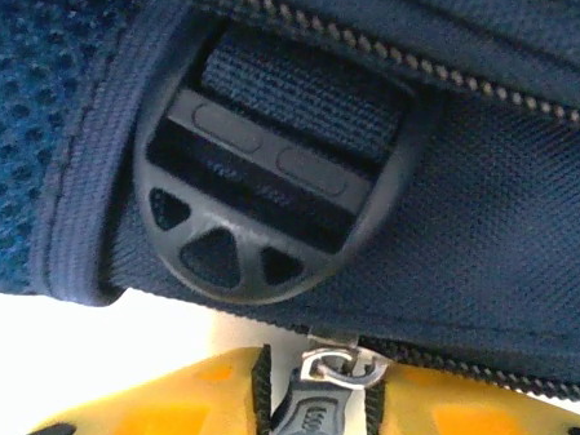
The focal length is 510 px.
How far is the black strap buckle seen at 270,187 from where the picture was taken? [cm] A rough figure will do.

Approximately 6 centimetres.

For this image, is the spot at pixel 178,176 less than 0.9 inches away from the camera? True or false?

false

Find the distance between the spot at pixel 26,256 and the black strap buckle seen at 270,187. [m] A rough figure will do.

Roughly 0.03 metres in a straight line.

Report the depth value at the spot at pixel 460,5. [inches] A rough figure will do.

I'd estimate 2 inches.

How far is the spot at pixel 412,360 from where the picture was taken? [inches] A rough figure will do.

The depth is 3 inches.

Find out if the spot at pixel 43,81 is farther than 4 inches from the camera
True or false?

false

